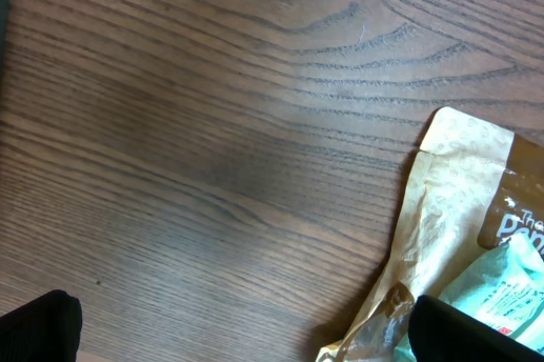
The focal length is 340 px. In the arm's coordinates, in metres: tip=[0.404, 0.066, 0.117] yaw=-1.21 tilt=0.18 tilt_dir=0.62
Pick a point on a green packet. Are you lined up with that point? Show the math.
Green packet: pixel (510, 293)
Where the gripper would land: (248, 189)
Gap right in the picture ≈ 0.125 m
Gap up in the picture ≈ -0.030 m
Picture right, in the arm's axes = (cos(yaw), sin(yaw)) = (cos(-1.21), sin(-1.21)) = (0.353, -0.936)
Picture up, in the arm's axes = (-sin(yaw), cos(yaw)) = (0.936, 0.353)
Move = gap right · picture right + gap up · picture up = 0.125 · (0.353, -0.936) + (-0.030) · (0.936, 0.353) = (0.016, -0.128) m
Goal = tip + move = (0.404, 0.066) + (0.016, -0.128) = (0.420, -0.062) m
Distance to move = √(0.016² + (-0.128)²) = 0.129 m
Lined up (within 0.02 m)? 0.129 ≥ 0.02, so no
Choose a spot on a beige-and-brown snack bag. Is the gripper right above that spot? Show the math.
Beige-and-brown snack bag: pixel (489, 189)
Where the gripper would land: (248, 189)
Gap right in the picture ≈ 0.134 m
Gap up in the picture ≈ 0.008 m
Picture right, in the arm's axes = (cos(yaw), sin(yaw)) = (cos(-1.21), sin(-1.21)) = (0.353, -0.936)
Picture up, in the arm's axes = (-sin(yaw), cos(yaw)) = (0.936, 0.353)
Move = gap right · picture right + gap up · picture up = 0.134 · (0.353, -0.936) + 0.008 · (0.936, 0.353) = (0.055, -0.123) m
Goal = tip + move = (0.404, 0.066) + (0.055, -0.123) = (0.459, -0.057) m
Distance to move = √(0.055² + (-0.123)²) = 0.135 m
Lined up (within 0.02 m)? 0.135 ≥ 0.02, so no
